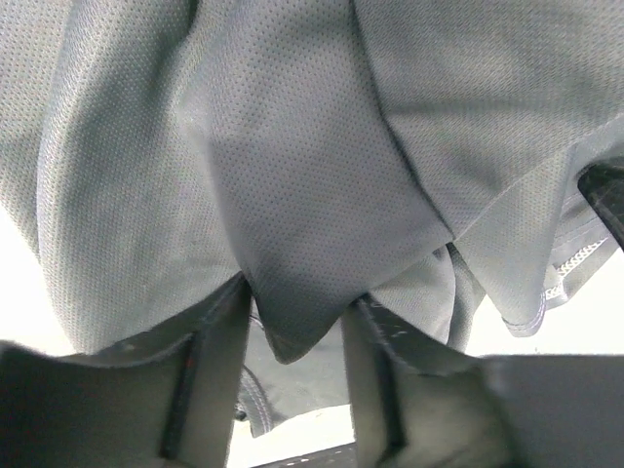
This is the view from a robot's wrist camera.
The distance between the lens and point (x=571, y=283) is 24.1 cm.
The range from the camera to point (x=459, y=84) is 9.1 cm.
Along the optical axis, point (x=272, y=378) is offset behind point (x=314, y=204) by 11.4 cm.
In camera coordinates, point (x=623, y=199) has a depth of 14.6 cm.
